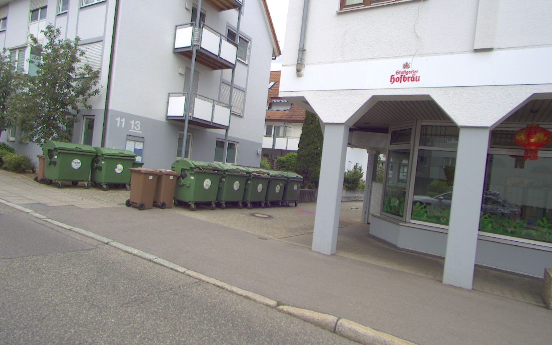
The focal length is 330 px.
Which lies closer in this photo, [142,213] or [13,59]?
[142,213]

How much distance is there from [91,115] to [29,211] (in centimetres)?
691

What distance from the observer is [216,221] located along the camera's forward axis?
861 centimetres

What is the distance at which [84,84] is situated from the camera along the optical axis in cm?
1211

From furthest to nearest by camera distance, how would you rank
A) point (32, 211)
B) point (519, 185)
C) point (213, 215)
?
point (519, 185)
point (213, 215)
point (32, 211)

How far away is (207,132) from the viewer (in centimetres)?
1683

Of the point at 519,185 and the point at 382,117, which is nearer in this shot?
the point at 382,117

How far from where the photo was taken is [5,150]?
14.2m

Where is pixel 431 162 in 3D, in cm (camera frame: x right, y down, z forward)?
(591, -36, 1252)

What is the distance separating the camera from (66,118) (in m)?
14.4

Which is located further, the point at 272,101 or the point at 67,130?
the point at 272,101

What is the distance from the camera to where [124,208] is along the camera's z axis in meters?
8.86

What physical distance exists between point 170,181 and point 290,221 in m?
3.74

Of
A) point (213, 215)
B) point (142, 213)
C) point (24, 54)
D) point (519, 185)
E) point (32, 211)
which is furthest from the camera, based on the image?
point (24, 54)

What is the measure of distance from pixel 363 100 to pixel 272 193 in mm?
7591

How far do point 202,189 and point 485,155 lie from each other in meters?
7.34

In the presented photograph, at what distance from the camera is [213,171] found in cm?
1034

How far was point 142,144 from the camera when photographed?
13.7 meters

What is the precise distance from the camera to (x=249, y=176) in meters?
11.7

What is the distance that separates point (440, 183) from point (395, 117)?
572 centimetres

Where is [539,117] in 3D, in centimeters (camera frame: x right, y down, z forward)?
(526, -105, 652)

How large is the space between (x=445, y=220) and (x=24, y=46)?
18242 mm

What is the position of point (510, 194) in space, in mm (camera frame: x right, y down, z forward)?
(6773, 616, 9437)
